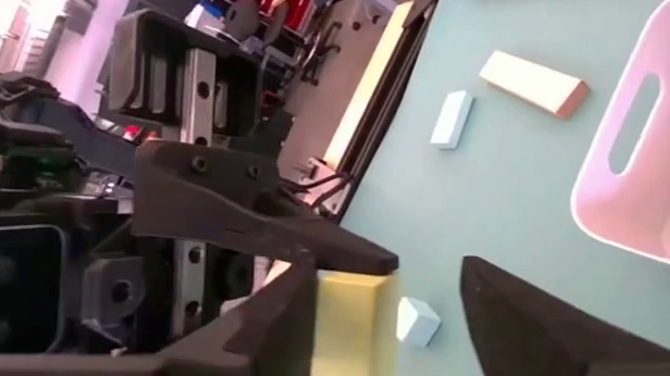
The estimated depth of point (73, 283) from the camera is 5.6 inches.
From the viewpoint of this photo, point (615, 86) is 11.7 inches away.
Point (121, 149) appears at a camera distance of 18.6 inches.
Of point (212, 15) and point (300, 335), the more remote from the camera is point (212, 15).
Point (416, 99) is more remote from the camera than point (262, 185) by 14.3 inches.
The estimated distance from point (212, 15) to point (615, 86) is 159.9 inches.
